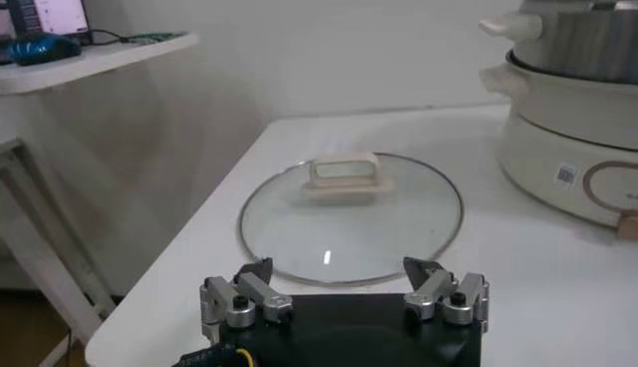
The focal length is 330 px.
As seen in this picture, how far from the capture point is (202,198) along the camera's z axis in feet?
3.13

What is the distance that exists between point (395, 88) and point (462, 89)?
13.7 cm

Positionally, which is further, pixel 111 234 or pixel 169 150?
pixel 111 234

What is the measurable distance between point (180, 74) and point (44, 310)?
1338 millimetres

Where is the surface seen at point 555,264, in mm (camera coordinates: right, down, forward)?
(220, 74, 306)

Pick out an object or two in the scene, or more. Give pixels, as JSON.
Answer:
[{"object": "glass cover", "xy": [351, 213]}]

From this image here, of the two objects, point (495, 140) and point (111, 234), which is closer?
point (495, 140)

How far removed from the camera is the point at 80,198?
1.04 metres

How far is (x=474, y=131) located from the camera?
58.0 cm

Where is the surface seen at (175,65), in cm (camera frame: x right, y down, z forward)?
(-34.3, -28.4, 76.3)

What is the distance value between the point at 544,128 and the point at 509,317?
20.5cm

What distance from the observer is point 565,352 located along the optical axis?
23.8 cm

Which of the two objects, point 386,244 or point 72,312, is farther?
point 72,312

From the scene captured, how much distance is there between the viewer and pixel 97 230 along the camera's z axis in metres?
1.11

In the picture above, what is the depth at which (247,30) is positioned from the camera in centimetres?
69.7

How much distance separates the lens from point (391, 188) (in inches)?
15.96

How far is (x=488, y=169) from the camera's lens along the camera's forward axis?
1.533ft

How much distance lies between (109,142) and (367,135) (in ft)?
2.42
